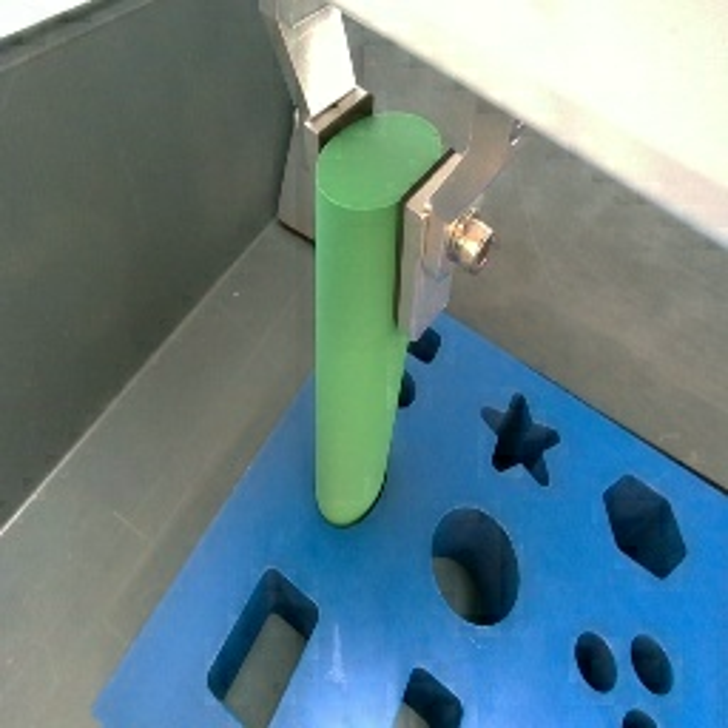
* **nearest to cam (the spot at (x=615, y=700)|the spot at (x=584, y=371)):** spot at (x=615, y=700)
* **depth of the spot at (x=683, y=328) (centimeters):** 30.4
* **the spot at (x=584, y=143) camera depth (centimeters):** 7.3
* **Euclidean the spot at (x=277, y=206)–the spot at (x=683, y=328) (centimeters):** 32.1
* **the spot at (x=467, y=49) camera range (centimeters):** 8.0
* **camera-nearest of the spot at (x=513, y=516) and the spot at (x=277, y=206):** spot at (x=513, y=516)
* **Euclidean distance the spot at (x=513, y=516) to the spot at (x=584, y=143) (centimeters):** 17.8
